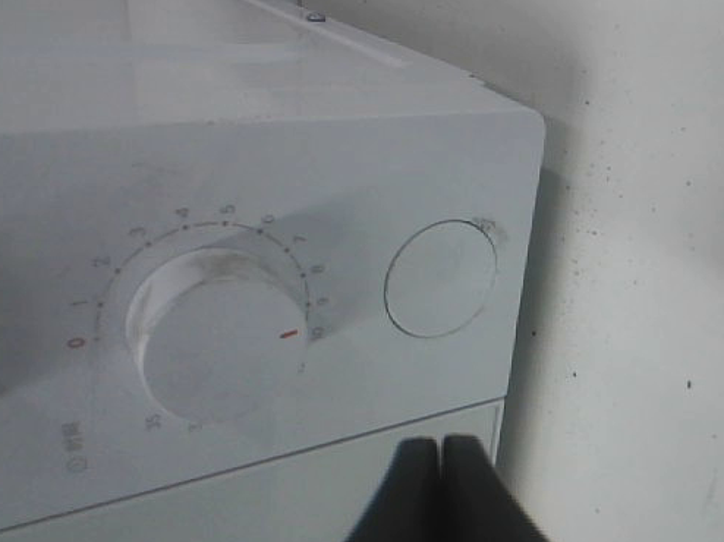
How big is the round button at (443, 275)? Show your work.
Physical size ≈ 3.5 cm
Edges: (393, 321), (487, 237)
Size in the image = √((487 − 393)² + (321 − 237)²) = 126 px
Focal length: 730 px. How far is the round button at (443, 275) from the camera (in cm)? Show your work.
Distance from the camera = focal length × physical size / size in the image = 730 × 3.5 / 126 = 20.3 cm
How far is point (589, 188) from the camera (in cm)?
21.3
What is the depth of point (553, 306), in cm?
23.4
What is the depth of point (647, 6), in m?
0.187
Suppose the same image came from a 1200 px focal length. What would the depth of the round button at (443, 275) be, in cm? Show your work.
Distance from the camera = focal length × physical size / size in the image = 1200 × 3.5 / 126 = 33.3 cm
